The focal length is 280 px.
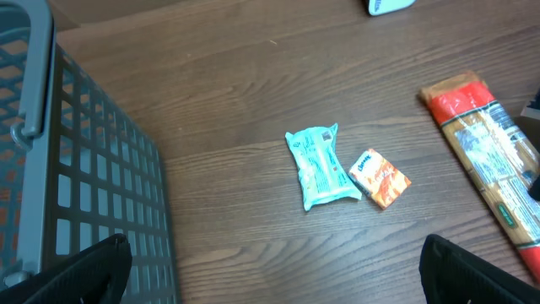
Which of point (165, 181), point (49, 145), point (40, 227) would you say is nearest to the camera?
point (40, 227)

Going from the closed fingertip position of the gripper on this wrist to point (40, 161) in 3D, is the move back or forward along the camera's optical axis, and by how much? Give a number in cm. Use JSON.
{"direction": "forward", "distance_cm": 8.9}

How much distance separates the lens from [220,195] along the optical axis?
440mm

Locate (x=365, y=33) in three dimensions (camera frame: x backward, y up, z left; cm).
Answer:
(-50.3, 22.0, -17.5)

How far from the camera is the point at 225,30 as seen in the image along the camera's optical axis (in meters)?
0.56

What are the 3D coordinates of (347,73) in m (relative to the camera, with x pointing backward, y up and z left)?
(-0.480, 0.138, -0.133)

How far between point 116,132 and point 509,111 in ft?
1.82

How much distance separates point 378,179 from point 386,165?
25 millimetres

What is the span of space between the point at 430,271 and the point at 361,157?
1.061ft

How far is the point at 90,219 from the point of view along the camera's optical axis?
0.23 m

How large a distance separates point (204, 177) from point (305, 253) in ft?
0.66

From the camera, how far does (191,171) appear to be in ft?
1.52

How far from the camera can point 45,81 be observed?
0.20 m

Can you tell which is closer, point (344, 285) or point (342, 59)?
point (344, 285)

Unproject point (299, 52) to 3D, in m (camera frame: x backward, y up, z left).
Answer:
(-0.512, 0.187, -0.054)

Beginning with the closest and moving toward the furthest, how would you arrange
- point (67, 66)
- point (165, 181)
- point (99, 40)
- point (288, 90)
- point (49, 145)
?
point (49, 145) → point (67, 66) → point (165, 181) → point (288, 90) → point (99, 40)

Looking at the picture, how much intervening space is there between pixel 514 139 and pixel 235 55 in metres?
0.46

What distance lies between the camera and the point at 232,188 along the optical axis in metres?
0.44

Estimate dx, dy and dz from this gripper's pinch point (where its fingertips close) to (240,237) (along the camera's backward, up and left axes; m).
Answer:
(-0.317, -0.094, 0.045)

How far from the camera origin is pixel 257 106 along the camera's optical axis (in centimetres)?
48.5

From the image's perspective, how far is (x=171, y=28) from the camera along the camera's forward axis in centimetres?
58.6

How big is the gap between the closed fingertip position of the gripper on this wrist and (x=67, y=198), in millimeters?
199

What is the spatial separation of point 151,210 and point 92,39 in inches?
19.31

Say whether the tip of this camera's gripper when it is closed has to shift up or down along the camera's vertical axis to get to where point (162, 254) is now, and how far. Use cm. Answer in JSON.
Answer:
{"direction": "down", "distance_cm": 9.8}

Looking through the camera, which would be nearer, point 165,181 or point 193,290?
point 193,290

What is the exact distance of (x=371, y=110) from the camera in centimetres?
45.0

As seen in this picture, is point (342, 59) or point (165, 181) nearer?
point (165, 181)
